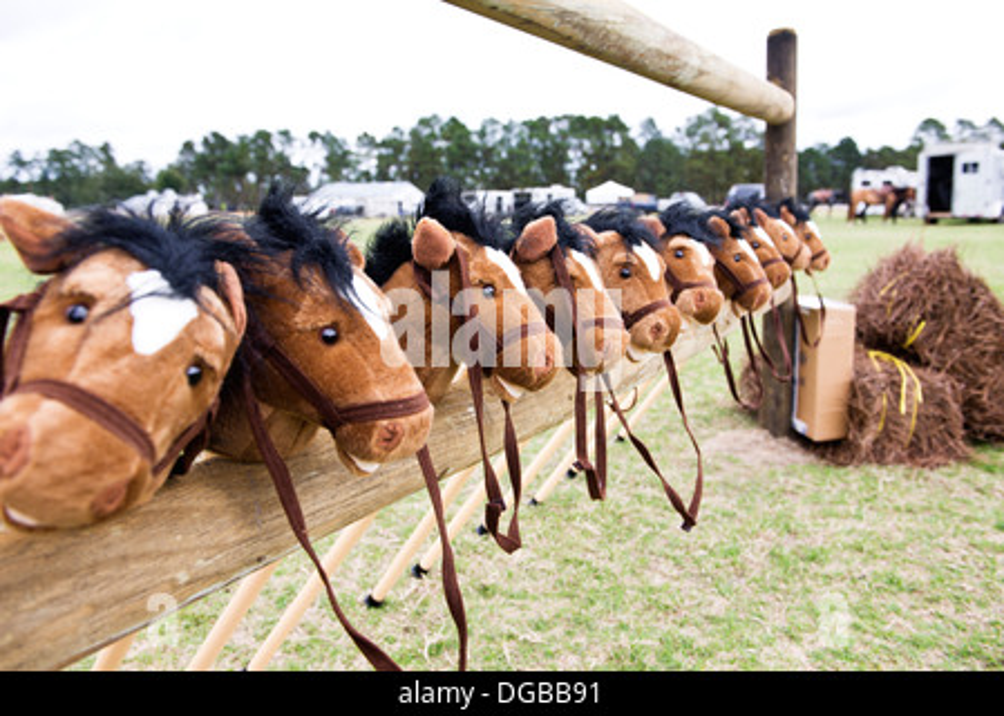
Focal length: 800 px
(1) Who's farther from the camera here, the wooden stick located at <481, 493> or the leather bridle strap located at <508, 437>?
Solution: When the wooden stick located at <481, 493> and the leather bridle strap located at <508, 437> are compared by camera distance, the farther is the wooden stick.
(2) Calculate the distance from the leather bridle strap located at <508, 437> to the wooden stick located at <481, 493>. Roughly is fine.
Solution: The vector from the leather bridle strap located at <508, 437> to the wooden stick located at <481, 493> has a length of 69 cm.
